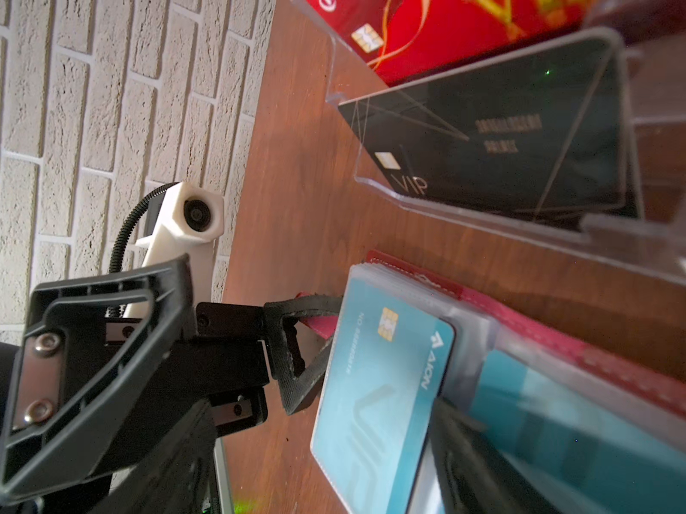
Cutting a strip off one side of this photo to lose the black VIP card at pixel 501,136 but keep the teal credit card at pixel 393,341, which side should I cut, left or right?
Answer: Right.
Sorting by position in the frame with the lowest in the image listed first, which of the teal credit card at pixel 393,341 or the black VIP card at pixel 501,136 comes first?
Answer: The teal credit card.
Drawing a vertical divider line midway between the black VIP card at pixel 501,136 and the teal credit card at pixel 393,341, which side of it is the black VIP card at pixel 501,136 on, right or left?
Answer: Right.
